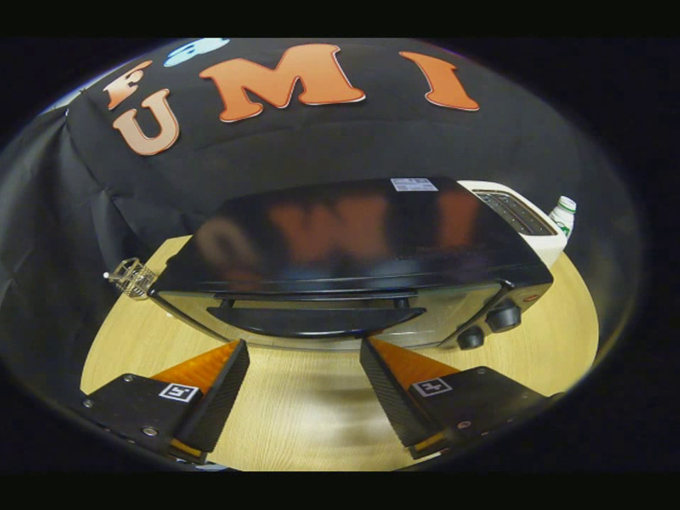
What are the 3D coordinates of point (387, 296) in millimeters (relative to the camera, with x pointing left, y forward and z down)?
(-31, 144, 30)

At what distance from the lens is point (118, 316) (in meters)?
0.412

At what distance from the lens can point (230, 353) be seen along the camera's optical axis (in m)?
0.114

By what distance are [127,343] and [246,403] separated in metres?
0.386

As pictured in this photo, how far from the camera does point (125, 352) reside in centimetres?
31.6

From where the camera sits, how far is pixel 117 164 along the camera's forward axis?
1.439ft

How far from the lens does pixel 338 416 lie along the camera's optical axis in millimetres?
231

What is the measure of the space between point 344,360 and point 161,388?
0.279 meters

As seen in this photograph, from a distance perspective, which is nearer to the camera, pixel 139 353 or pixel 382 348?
pixel 382 348

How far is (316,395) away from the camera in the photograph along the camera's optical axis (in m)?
0.259

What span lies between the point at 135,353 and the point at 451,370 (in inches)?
23.01

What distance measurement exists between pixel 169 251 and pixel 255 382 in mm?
671

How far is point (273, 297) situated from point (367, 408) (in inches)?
9.01

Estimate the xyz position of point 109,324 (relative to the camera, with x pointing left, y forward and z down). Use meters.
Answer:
(0.656, 0.386, 0.231)

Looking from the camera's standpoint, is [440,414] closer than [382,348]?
Yes

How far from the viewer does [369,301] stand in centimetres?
14.5

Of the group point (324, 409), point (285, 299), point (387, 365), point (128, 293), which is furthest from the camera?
point (128, 293)

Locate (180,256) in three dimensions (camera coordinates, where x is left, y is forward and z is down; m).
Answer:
(0.168, 0.205, 0.000)

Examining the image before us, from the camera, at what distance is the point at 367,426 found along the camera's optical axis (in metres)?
0.214

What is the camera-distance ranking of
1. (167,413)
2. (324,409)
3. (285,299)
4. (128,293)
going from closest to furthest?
1. (167,413)
2. (285,299)
3. (324,409)
4. (128,293)

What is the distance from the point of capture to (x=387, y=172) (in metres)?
0.518

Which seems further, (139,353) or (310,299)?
(139,353)

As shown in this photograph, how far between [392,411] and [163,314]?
0.559 meters
